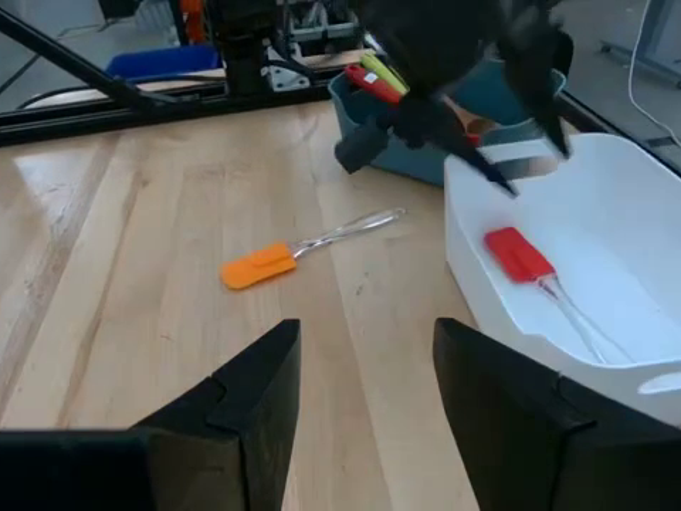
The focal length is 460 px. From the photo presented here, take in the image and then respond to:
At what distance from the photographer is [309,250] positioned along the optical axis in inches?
15.41

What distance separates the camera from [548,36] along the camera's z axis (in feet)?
0.869

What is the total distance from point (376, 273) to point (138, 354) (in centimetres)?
18.7

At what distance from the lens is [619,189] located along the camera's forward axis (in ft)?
1.126

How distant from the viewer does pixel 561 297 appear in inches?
12.98

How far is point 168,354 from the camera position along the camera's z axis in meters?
0.317

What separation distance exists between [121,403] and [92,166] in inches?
13.79

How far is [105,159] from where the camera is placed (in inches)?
21.32

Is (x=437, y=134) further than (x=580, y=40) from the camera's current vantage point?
No

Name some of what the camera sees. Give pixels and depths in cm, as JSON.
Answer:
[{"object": "white bin", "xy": [660, 243], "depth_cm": 30.9}, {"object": "small red spatula", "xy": [518, 256], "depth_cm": 35.2}]

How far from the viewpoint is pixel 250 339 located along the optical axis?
32.2 centimetres

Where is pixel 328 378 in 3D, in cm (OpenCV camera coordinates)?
(-0.8, 7.9, 29.6)

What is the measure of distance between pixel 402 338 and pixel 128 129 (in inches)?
19.12

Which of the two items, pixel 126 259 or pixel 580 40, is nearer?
pixel 126 259

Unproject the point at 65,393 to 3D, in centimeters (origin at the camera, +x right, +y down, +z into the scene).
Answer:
(-18.4, 9.3, 29.7)

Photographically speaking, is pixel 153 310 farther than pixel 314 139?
No

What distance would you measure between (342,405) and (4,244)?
1.218 feet

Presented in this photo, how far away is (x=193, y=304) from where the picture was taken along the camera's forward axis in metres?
0.352
